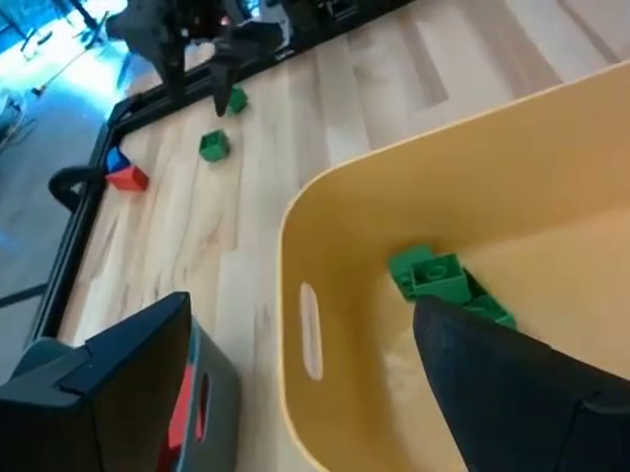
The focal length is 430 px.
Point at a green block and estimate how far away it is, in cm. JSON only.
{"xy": [440, 279], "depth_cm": 27.3}
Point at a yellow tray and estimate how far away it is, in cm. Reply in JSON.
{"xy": [536, 189], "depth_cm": 28.3}
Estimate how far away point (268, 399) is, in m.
0.339
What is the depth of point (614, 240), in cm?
28.1
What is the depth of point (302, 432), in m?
0.196
